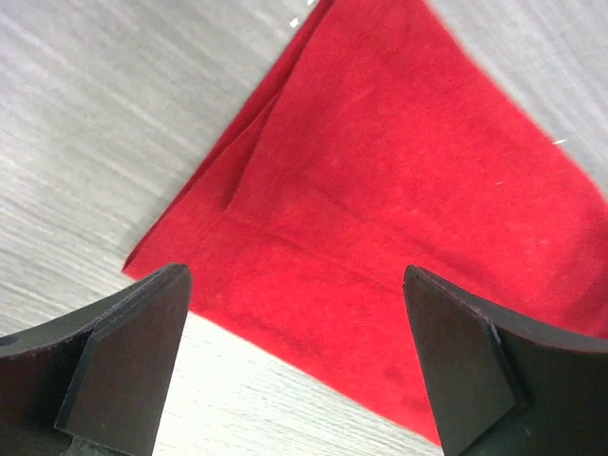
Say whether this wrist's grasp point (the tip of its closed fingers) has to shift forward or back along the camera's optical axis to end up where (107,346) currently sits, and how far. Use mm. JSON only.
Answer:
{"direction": "back", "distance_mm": 63}

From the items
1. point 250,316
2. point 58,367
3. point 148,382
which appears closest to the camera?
point 58,367

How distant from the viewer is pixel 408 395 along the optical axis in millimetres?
279

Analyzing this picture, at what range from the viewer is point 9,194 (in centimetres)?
18.0

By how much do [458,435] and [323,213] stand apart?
0.141 metres

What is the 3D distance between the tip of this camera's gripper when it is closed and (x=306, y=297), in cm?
9.0

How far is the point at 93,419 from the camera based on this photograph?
0.263ft

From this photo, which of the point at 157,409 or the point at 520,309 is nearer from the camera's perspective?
the point at 157,409

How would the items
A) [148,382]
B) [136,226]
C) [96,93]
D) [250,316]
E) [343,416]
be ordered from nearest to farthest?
[148,382] < [96,93] < [136,226] < [250,316] < [343,416]

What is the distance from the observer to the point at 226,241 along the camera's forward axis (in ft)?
0.692

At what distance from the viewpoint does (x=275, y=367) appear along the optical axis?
24.8 cm

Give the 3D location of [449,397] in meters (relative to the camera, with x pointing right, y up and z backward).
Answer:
(0.042, -0.048, -0.106)

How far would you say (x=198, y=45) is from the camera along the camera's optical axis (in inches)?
7.20

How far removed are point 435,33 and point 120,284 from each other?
0.744ft

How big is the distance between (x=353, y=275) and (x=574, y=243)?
0.177m

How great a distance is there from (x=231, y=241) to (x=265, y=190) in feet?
0.117

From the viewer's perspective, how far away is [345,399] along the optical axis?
27.2 centimetres

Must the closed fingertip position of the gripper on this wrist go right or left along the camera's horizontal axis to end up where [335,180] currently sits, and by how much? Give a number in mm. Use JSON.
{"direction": "right", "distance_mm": 21}

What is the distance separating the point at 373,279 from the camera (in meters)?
0.243

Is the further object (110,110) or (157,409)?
(110,110)

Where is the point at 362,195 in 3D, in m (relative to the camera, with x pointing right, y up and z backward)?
(0.035, 0.021, -0.225)

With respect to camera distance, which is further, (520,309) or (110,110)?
(520,309)

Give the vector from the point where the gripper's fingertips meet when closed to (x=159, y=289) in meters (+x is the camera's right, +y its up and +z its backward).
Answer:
(-0.043, 0.000, 0.032)

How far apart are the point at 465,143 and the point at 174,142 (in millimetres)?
173

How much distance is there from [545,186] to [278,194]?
0.190m

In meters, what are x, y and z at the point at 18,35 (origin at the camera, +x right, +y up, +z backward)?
(-0.127, 0.086, -0.164)

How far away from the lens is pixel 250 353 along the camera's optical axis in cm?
24.0
